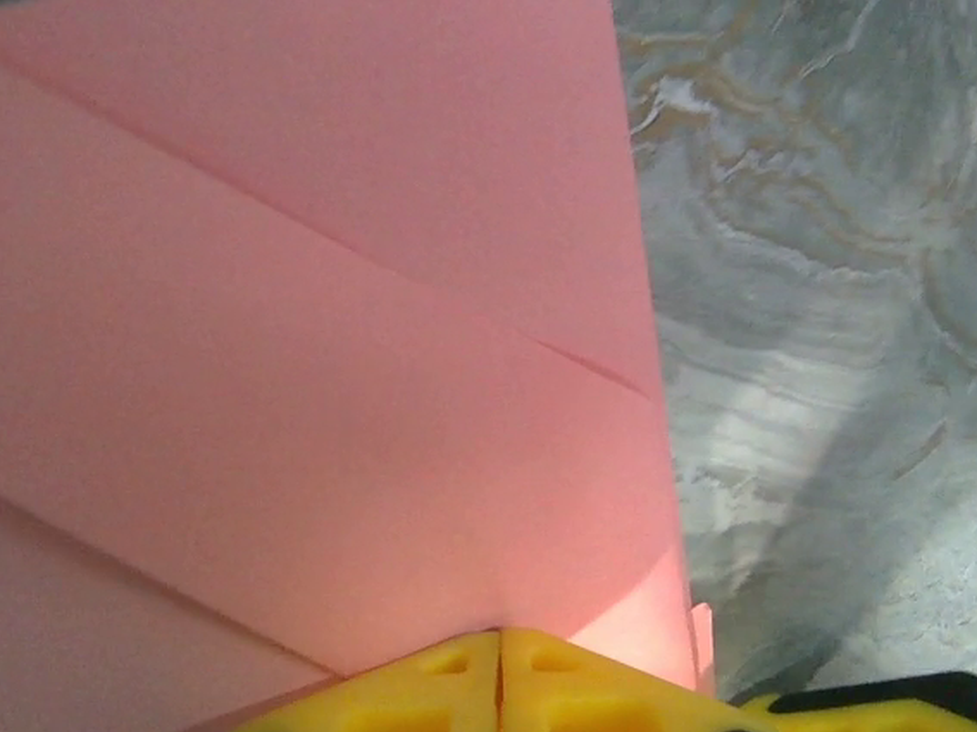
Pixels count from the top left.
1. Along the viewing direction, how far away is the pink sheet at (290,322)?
0.066 m
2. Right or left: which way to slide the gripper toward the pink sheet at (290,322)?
left
